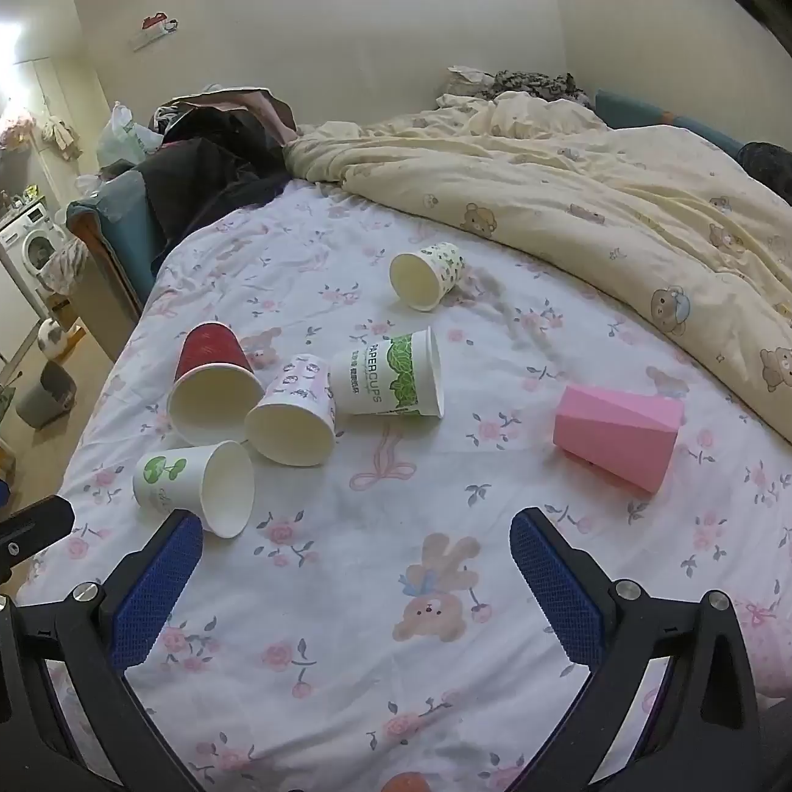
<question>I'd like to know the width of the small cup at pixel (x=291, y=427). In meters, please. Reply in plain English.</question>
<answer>The breadth of the small cup at pixel (x=291, y=427) is about 0.061 m.</answer>
